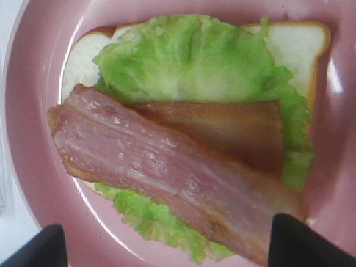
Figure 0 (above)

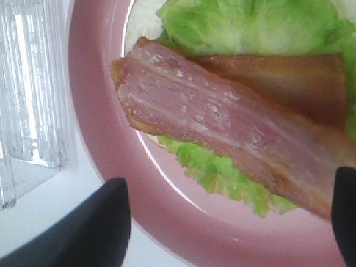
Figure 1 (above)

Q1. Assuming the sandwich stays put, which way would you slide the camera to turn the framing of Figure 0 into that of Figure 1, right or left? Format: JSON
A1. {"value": "left"}

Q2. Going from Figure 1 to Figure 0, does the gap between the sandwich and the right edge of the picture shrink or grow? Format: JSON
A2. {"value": "grow"}

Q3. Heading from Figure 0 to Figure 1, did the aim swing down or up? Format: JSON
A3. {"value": "down"}

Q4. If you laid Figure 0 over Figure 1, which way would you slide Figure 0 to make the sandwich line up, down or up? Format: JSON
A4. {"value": "up"}

